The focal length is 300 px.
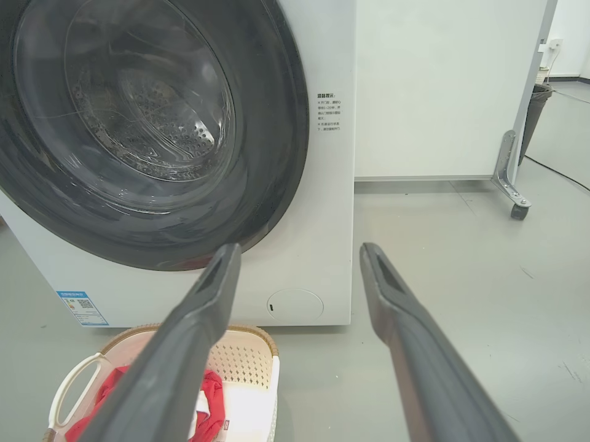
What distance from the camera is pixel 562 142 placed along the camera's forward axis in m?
1.484

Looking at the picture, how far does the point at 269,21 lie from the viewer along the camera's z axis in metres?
0.339

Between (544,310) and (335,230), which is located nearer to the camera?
(335,230)

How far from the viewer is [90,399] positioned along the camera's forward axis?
1.410 ft

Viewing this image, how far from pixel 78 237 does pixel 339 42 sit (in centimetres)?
48.3

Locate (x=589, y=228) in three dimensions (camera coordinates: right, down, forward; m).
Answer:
(0.896, 0.020, 0.856)

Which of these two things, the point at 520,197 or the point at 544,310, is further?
the point at 520,197

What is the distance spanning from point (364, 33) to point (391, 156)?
373mm

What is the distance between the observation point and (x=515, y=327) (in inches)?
23.33

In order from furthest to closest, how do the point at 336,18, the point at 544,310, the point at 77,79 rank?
the point at 544,310, the point at 77,79, the point at 336,18

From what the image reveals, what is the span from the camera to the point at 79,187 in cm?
48.9

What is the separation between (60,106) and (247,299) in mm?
423

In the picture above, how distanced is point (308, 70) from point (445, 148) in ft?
2.645

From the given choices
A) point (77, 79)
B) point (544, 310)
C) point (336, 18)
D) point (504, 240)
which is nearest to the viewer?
point (336, 18)

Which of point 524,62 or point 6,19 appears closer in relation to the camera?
point 6,19

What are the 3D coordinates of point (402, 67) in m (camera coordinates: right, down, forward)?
(0.316, -0.449, 0.905)

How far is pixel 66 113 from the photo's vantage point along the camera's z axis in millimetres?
471

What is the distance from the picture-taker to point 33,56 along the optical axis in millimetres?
409

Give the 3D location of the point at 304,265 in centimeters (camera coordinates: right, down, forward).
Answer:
(1.7, 7.9, 53.1)

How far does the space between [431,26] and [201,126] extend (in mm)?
747

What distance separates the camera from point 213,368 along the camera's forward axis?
538mm

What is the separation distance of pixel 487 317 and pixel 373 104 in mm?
689

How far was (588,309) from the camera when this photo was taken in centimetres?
60.7
